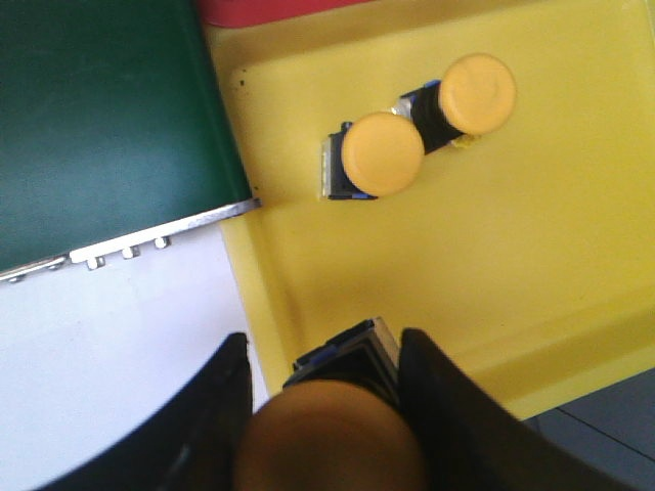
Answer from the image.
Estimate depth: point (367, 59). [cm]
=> 30.3 cm.
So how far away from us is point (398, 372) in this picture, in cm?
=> 11.4 cm.
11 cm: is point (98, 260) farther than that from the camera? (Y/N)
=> Y.
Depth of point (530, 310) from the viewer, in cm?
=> 32.3 cm.
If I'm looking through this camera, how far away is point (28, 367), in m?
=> 0.270 m.
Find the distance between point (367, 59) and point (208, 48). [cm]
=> 11.3 cm.
